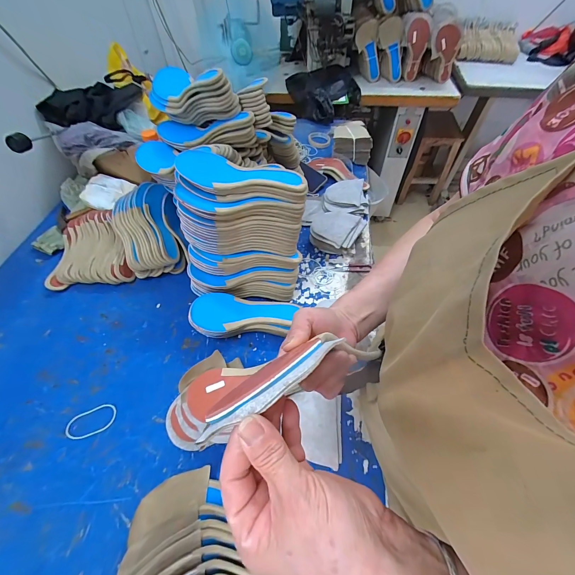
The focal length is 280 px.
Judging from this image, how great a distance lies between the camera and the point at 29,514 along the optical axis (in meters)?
0.431

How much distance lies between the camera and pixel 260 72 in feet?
4.229

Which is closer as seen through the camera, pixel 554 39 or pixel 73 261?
pixel 73 261

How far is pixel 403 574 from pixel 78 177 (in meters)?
1.092

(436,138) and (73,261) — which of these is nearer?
(73,261)

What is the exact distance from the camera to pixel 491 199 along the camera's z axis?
0.198 m

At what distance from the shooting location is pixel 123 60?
2.640 ft

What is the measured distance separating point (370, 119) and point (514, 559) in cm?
178.9

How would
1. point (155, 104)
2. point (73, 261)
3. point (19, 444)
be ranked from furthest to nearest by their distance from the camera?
1. point (73, 261)
2. point (155, 104)
3. point (19, 444)

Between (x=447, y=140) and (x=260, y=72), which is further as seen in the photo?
(x=447, y=140)

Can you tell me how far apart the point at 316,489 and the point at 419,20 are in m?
1.580

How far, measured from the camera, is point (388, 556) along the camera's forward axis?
14.6 centimetres

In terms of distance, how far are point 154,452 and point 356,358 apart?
1.368 feet

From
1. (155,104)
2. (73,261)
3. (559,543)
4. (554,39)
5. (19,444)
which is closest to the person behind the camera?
(559,543)

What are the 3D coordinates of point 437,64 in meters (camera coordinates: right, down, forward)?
(0.618, -0.920, 1.146)

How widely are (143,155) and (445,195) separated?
5.831ft

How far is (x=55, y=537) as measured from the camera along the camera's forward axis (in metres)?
0.416

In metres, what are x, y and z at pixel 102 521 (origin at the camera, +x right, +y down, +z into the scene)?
(-0.285, 0.360, 0.428)

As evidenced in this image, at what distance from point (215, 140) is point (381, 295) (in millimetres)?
488

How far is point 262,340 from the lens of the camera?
59.4 cm

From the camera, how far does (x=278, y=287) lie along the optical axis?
0.615 meters

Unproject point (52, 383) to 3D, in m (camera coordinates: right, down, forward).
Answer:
(-0.458, 0.186, 0.541)

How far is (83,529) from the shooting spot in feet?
1.384
